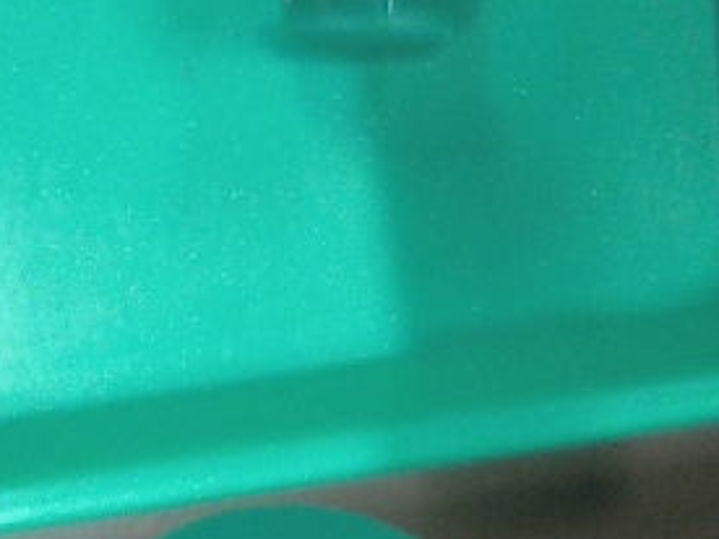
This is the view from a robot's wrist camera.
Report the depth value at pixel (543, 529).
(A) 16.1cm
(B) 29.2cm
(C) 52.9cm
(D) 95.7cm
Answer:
(B) 29.2cm
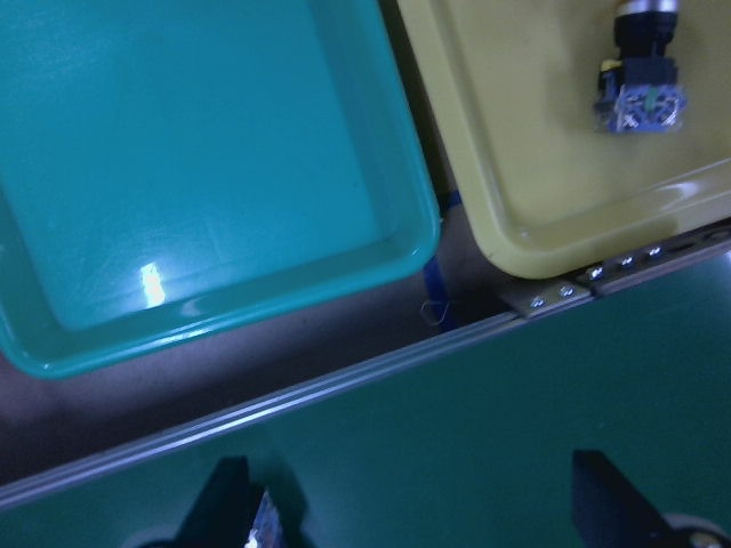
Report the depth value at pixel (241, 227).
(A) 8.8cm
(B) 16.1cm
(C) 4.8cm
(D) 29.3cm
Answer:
(D) 29.3cm
